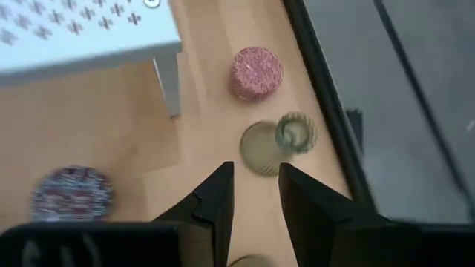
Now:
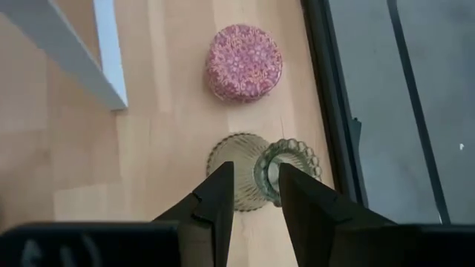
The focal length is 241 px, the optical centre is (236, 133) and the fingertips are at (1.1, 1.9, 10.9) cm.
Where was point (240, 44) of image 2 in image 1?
[252, 60]
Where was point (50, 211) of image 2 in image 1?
[142, 189]
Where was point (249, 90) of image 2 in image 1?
[263, 89]
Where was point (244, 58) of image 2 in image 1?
[256, 69]
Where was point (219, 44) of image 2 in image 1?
[238, 61]
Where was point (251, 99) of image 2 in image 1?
[265, 96]
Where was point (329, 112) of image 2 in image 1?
[323, 100]
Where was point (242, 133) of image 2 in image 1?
[260, 122]
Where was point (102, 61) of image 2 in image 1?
[160, 83]
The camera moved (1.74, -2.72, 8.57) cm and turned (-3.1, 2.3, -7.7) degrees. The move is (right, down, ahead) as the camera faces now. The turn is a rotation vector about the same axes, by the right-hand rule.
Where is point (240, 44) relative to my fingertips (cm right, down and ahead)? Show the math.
Match in image 1: (252, 60)
Lens distortion: small, but the parallax is too slight for a reliable depth
Estimated depth ≈ 19.3 cm
Right of the camera = (x - centre x) * depth / focal length = (240 - 236) * 19.3 / 241 = 0.3 cm
Down from the camera = (y - centre y) * depth / focal length = (44 - 133) * 19.3 / 241 = -7.1 cm
Offset = (right, down, depth) - fingertips = (0.3, -7.1, 19.3) - (1.1, 1.9, 10.9) = (-0.8, -9.0, 8.4) cm
Is that point where the fingertips would close? no
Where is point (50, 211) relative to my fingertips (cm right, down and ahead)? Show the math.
Match in image 1: (142, 189)
Lens distortion: small
With the camera's turn undone = (142, 189) rotated by (3.1, -2.3, 7.7) degrees = (126, 163)
Shift in x = 126 - 50 = 76 px
Pixels from centre = 126 - 236 = -110 px
Depth = (focal length * move right - pixels from centre * move ahead) / shift = (241 * 1.74 - (-110) * 8.57) / 76 = (419.34 - (-942.7)) / 76 = 1362.04 / 76 = 17.9 cm
Right of the camera ≈ -14.0 cm
Down from the camera ≈ 5.9 cm
Offset = (right, down, depth) - fingertips = (-14.0, 5.9, 17.9) - (1.1, 1.9, 10.9) = (-15.1, 4.0, 7.0) cm
Is that point where the fingertips would close? no
